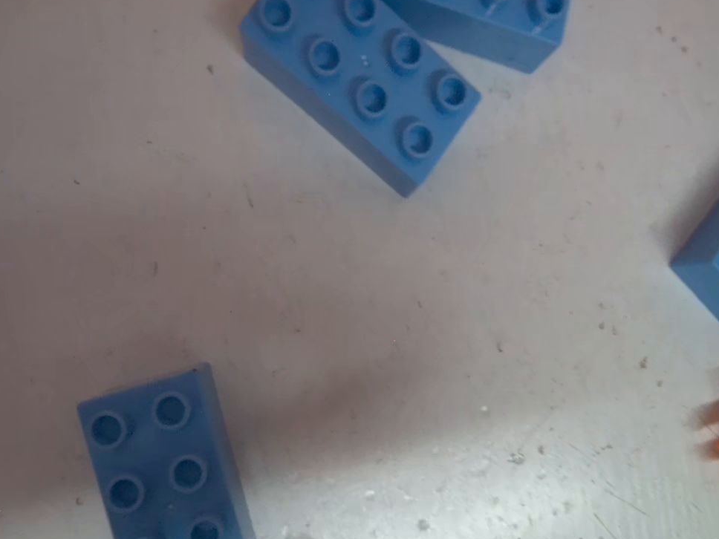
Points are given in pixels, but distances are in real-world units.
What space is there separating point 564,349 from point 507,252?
37mm

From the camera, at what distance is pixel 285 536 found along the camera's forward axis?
151 millimetres

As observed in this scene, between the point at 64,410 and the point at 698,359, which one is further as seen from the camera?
the point at 698,359

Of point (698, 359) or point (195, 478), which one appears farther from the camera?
point (698, 359)

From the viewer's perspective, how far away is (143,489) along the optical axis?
128 mm

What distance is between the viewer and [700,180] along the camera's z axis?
0.585ft

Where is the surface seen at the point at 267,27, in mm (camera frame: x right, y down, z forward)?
(-24, -59, 138)

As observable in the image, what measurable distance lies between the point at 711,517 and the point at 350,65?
192mm

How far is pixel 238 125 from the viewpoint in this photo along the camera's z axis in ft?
0.519

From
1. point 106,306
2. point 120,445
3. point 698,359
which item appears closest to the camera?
point 120,445

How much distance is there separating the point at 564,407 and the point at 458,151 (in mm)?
89

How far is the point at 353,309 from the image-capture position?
0.159 meters

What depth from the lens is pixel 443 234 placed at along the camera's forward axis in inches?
6.46

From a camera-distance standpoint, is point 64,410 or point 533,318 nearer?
point 64,410

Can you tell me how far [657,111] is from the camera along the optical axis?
177mm

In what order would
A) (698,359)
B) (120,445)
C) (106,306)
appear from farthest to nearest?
(698,359)
(106,306)
(120,445)

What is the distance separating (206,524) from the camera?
0.429 ft

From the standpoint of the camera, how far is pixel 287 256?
157mm

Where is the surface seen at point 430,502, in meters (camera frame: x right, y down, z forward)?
(0.024, 0.072, 0.158)

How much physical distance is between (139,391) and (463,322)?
99mm

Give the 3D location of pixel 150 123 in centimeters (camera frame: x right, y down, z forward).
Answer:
(-6.2, -4.0, 15.5)

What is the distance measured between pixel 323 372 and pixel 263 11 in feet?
0.315

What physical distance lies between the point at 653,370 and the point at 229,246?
150mm
